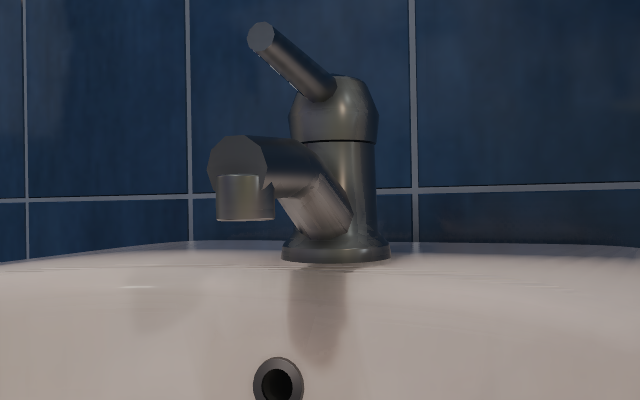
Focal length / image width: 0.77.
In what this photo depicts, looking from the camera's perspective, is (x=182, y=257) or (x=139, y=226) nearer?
(x=182, y=257)

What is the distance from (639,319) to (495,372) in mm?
47

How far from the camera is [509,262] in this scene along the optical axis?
0.233 m

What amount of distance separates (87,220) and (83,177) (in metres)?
0.042

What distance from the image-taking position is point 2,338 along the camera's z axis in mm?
206

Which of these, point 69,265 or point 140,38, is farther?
point 140,38

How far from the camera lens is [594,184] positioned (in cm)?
33.1

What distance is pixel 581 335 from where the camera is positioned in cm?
14.0

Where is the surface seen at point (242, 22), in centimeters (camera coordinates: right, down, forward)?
(-6.6, -15.1, 42.2)

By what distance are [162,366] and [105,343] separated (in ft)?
0.091

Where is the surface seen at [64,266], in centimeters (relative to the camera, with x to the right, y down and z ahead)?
(-12.8, 3.3, 24.7)

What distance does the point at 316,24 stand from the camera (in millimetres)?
399

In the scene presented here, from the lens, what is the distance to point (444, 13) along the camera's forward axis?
0.364m

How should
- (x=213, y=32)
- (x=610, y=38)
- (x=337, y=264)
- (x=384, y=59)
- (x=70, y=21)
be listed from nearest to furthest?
(x=337, y=264) < (x=610, y=38) < (x=384, y=59) < (x=213, y=32) < (x=70, y=21)

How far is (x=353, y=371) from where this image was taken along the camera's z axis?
0.190m

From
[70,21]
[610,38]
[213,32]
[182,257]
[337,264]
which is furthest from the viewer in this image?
[70,21]

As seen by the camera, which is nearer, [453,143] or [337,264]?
[337,264]

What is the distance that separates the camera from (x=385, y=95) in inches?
14.93

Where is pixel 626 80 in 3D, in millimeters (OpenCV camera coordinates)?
(200, -78, 323)

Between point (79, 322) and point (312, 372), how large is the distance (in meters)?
0.106

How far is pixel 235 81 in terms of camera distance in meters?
0.425

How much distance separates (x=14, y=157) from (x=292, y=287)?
444mm

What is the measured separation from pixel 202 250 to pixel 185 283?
0.319 ft
